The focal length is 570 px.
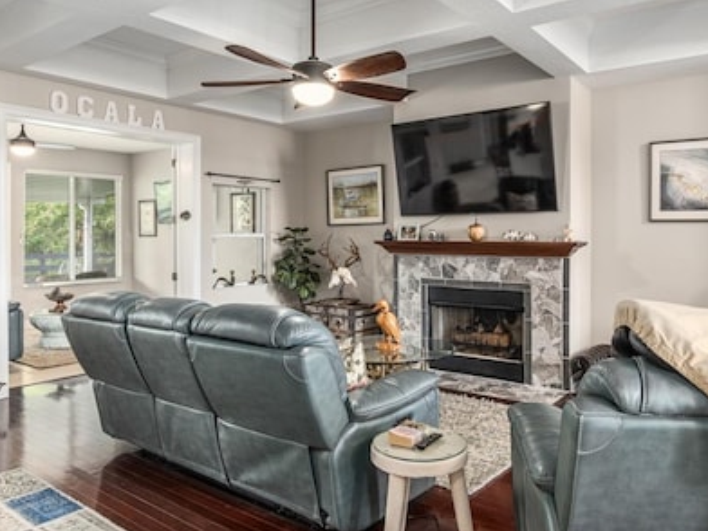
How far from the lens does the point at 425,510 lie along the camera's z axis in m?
2.96

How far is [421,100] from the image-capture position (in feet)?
19.3

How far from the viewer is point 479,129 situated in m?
5.42

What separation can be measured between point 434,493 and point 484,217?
124 inches

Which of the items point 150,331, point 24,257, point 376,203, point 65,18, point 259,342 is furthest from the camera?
point 24,257

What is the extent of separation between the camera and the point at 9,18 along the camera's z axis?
4471mm

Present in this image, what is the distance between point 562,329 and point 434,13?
293 cm

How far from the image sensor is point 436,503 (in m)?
3.04

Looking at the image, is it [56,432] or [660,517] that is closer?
[660,517]

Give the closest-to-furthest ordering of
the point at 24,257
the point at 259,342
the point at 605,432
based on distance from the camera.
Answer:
1. the point at 605,432
2. the point at 259,342
3. the point at 24,257

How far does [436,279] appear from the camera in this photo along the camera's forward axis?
5.92 metres

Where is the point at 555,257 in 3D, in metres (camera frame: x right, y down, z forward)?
(1.83, -0.08, 5.08)

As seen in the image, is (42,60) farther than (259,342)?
Yes

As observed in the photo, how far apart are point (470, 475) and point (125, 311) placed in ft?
7.01

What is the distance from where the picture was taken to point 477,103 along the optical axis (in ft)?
18.0

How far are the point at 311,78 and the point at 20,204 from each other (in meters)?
7.14

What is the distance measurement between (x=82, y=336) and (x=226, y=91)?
3.23 metres

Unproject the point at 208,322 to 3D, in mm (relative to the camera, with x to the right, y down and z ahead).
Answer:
(-668, 260, 2751)

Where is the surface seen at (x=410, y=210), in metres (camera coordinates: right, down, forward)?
(0.62, -0.60, 6.10)

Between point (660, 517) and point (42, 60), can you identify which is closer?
point (660, 517)

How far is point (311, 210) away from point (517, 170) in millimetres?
3339

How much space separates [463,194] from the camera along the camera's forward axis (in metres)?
5.66

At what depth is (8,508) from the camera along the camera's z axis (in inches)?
123
